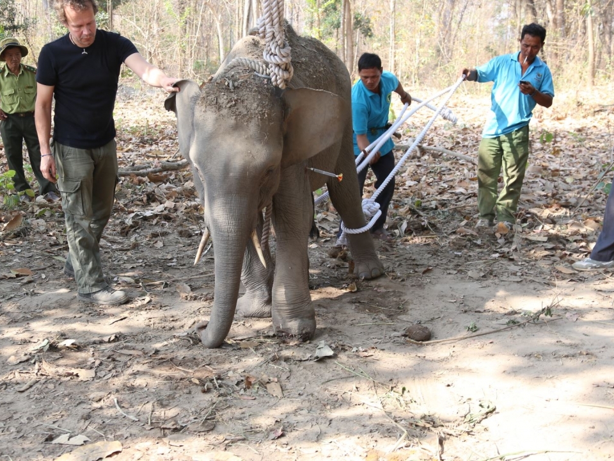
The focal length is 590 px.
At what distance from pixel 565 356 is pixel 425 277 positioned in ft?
6.17

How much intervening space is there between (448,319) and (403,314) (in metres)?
0.39

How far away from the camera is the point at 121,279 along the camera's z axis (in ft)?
18.4

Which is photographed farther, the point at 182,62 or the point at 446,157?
the point at 182,62

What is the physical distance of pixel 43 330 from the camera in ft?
14.9

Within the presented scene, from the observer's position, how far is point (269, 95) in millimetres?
3848

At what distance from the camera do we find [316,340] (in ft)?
14.6

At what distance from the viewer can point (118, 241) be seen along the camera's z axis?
677 centimetres

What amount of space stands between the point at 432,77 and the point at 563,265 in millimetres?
19640

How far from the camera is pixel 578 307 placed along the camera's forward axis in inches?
196

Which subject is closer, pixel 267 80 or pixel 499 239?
pixel 267 80

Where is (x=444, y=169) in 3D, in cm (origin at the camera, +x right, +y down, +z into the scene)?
(229, -101, 992)

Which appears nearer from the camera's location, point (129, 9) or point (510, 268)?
point (510, 268)

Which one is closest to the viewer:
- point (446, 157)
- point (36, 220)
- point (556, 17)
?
point (36, 220)

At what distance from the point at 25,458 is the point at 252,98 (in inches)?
93.8

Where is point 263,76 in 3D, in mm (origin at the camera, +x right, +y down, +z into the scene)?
(-290, -1018, 3920)

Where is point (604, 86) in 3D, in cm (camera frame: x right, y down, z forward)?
(828, -399, 1655)

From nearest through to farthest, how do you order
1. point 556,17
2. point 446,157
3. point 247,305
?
point 247,305 → point 446,157 → point 556,17

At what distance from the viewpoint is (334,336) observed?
4.50 m

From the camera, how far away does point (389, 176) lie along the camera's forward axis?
6.16 m

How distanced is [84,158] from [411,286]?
3.13m

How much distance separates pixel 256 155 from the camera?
364 cm

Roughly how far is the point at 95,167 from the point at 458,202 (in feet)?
16.7
